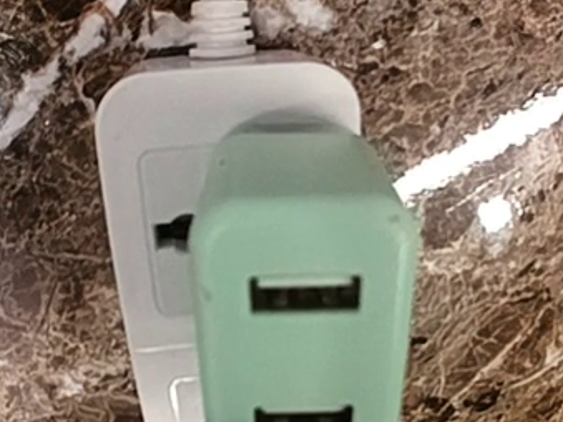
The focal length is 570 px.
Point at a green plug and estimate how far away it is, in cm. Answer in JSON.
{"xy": [303, 235], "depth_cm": 6.1}
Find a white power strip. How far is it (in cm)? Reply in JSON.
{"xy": [163, 118], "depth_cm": 9.7}
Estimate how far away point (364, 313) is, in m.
0.065
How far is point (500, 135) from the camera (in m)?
0.140
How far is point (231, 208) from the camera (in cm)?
6.0
